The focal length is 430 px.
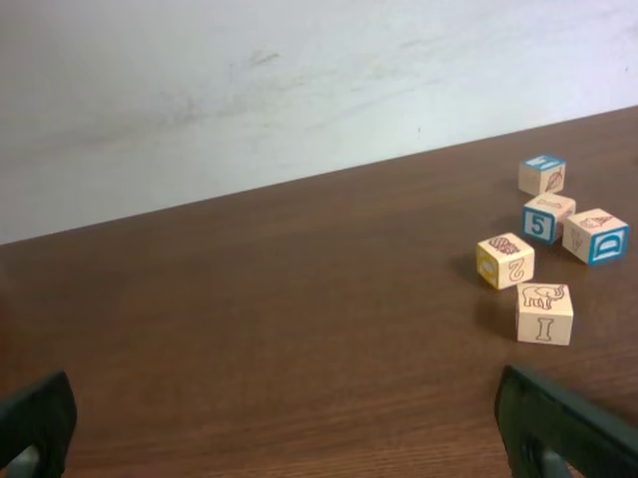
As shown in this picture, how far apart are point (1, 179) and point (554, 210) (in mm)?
690

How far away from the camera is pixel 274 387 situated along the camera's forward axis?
31.0 centimetres

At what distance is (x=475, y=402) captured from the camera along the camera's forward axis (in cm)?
27.1

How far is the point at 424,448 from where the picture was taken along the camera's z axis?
0.825 feet

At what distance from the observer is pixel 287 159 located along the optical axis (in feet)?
1.99

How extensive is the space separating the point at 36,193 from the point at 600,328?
684 millimetres

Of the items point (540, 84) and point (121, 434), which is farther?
point (540, 84)

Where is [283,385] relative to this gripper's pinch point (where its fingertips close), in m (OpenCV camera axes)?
(-0.018, 0.072, 0.215)

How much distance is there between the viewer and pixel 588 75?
57.4 centimetres

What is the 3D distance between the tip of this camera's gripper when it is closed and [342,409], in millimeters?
206

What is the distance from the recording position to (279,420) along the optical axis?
0.28m

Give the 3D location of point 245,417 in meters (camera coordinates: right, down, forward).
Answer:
(-0.051, 0.123, 0.292)

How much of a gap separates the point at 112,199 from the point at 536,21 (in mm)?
606

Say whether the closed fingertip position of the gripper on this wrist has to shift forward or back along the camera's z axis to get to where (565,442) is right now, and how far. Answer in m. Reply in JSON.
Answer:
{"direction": "back", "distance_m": 0.020}

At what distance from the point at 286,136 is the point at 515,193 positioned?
29.2 centimetres

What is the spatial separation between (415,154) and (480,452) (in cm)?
44.0

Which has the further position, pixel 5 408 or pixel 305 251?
pixel 305 251

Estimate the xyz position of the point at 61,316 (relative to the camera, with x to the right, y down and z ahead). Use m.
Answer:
(-0.276, 0.084, 0.443)

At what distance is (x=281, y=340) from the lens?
13.75 inches

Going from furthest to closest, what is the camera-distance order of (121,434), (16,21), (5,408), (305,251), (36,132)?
(36,132) → (16,21) → (305,251) → (121,434) → (5,408)

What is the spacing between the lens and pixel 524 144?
22.41 inches

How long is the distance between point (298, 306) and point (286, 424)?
0.12 meters

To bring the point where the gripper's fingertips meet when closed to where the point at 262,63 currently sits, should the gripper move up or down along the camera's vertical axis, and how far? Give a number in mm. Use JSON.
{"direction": "up", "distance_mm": 254}

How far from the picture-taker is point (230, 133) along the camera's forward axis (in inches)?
22.77

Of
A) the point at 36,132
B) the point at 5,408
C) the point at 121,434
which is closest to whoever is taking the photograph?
the point at 5,408

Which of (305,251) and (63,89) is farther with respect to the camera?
(63,89)

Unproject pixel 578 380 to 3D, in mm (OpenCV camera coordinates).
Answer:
(157, 86, 271)
